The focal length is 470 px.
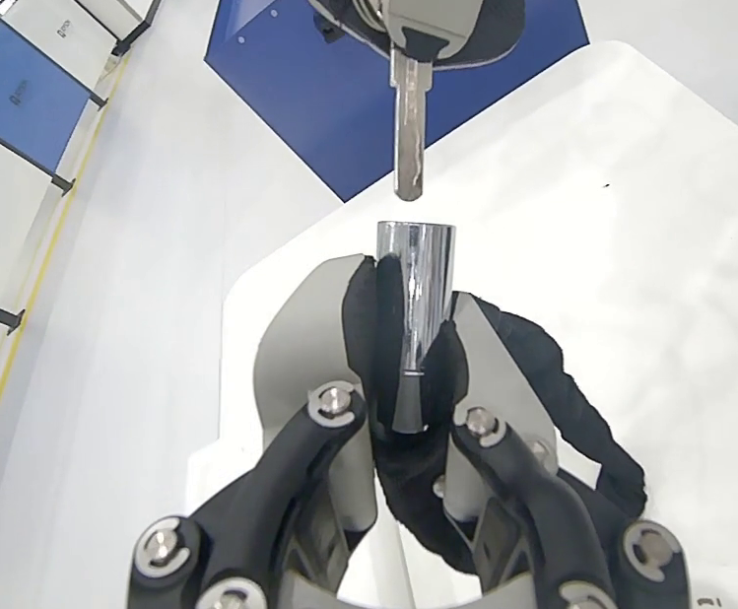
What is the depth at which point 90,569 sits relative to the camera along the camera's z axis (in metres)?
1.556

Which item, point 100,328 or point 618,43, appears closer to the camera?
point 618,43

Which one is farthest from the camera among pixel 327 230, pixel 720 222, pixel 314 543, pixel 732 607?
pixel 327 230

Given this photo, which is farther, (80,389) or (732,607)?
(80,389)

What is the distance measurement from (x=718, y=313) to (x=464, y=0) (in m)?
0.312

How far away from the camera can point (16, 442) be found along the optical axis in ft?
7.699

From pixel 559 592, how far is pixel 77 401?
252.7 cm

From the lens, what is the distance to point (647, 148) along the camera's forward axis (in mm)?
403

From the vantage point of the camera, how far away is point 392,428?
0.370 ft

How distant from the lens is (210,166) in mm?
2586

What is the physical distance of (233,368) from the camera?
603 mm

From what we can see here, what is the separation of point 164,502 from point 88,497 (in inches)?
18.80

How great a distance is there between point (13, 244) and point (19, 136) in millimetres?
1077

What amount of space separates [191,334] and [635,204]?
1.766 m

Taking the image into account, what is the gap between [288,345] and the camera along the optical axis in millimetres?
102

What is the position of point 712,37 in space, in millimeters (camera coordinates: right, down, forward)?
(914, -714, 1138)

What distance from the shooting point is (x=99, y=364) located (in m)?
2.225

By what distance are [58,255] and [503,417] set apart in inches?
157.18

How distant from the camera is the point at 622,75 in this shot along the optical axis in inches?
18.19

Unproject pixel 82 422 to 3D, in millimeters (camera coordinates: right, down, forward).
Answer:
(-1208, 496, 2060)

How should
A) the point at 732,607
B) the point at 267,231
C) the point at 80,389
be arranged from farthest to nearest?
1. the point at 80,389
2. the point at 267,231
3. the point at 732,607

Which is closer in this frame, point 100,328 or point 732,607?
point 732,607

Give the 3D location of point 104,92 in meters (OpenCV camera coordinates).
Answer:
(-2.787, -2.242, 5.109)
